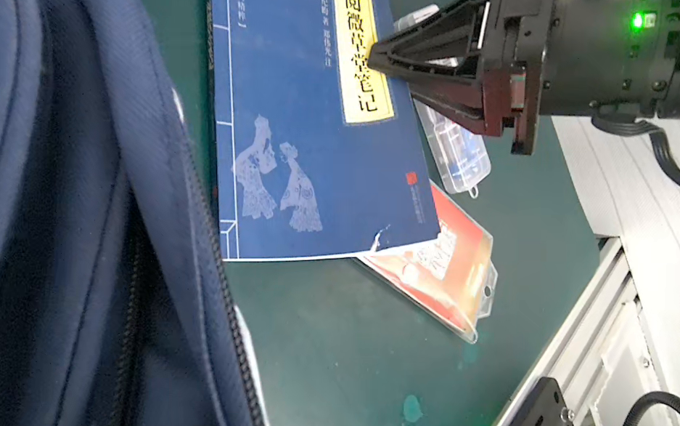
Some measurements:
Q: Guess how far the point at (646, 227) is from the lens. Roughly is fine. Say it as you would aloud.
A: Fifty-six centimetres
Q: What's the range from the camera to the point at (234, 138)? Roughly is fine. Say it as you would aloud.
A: Twenty-six centimetres
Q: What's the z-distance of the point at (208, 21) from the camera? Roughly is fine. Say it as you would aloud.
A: Twenty-six centimetres
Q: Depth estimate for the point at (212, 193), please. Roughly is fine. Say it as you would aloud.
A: Twenty-five centimetres
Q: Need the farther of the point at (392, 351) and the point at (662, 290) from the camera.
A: The point at (662, 290)
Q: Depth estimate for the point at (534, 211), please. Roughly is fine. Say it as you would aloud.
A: Forty-seven centimetres
